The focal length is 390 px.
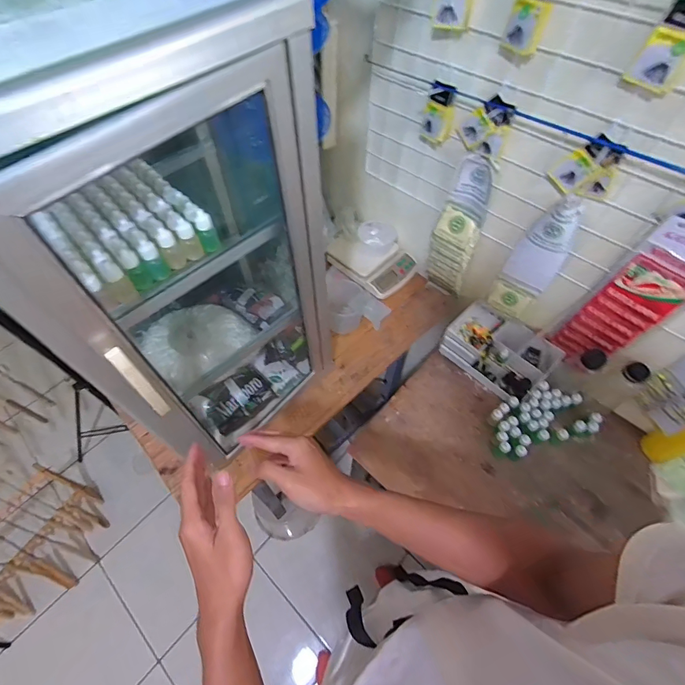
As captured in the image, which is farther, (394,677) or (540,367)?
(540,367)

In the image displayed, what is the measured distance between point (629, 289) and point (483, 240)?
278mm

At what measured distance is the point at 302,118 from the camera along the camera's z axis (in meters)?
0.401

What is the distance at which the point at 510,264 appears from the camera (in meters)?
0.845

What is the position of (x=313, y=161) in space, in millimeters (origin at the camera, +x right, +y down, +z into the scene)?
(-37, -218, 451)

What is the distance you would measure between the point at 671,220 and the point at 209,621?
0.797 meters

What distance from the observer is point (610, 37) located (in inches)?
20.29

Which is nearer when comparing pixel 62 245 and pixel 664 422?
pixel 62 245

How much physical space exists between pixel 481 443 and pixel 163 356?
70.8cm

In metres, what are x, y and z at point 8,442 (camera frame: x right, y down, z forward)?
(-1.330, 0.390, 1.487)

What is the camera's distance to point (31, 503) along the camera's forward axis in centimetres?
127.6

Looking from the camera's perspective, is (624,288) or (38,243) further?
(624,288)

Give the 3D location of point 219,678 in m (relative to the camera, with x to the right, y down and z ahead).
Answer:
(-0.117, 0.310, 0.377)

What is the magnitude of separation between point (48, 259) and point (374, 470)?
743 mm

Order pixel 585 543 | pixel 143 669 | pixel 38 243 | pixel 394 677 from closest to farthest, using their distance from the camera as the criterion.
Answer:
pixel 38 243 → pixel 394 677 → pixel 585 543 → pixel 143 669

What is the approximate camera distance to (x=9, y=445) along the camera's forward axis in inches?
58.30

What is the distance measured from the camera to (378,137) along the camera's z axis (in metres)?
0.869

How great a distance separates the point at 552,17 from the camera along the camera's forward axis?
53.6 centimetres

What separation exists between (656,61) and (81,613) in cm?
196.5

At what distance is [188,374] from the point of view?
0.751 m

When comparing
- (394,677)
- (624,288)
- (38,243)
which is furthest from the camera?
(624,288)

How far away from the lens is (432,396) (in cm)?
96.1

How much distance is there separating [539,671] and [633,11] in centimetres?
69.9
